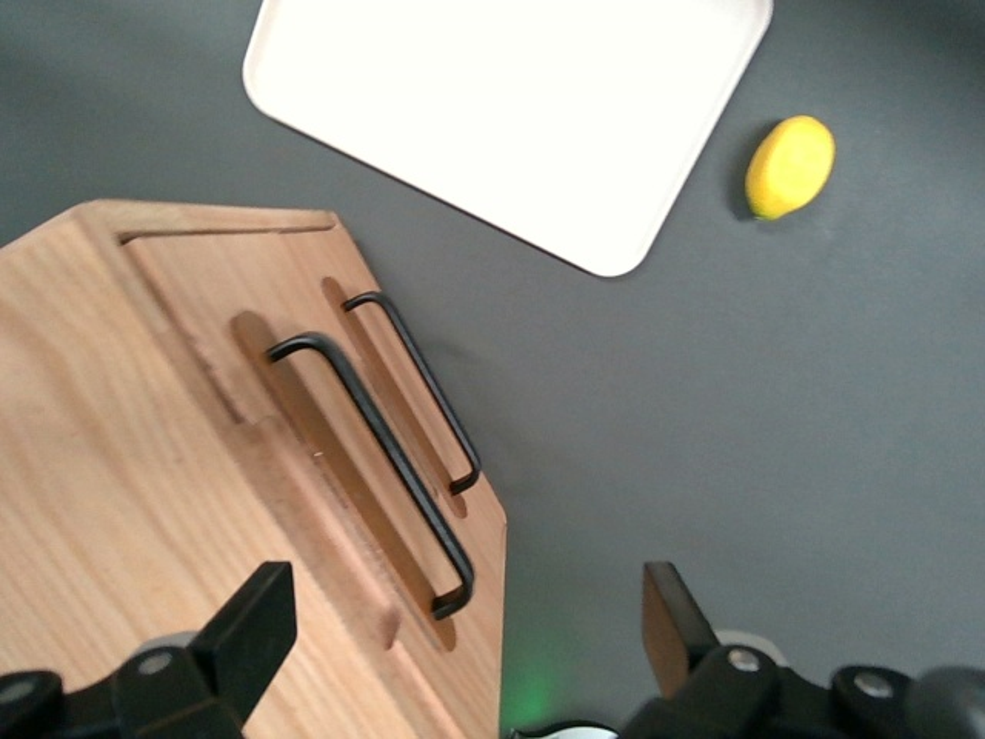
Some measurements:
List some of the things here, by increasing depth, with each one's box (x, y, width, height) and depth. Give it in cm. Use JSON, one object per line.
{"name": "wooden drawer cabinet", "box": [0, 202, 505, 537], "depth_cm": 23.1}
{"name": "yellow lemon", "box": [745, 115, 91, 105], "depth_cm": 46.8}
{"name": "white tray", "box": [243, 0, 530, 276], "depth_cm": 50.6}

